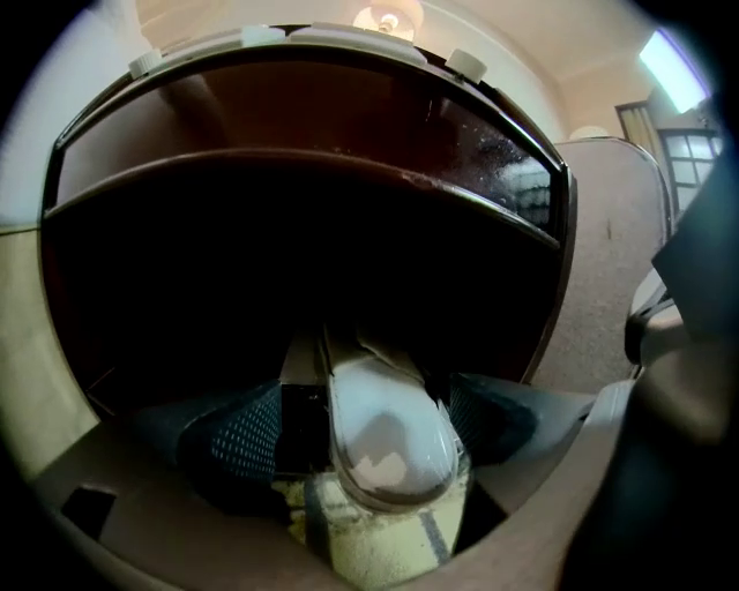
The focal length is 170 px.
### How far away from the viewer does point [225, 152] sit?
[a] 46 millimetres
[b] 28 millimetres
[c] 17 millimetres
a

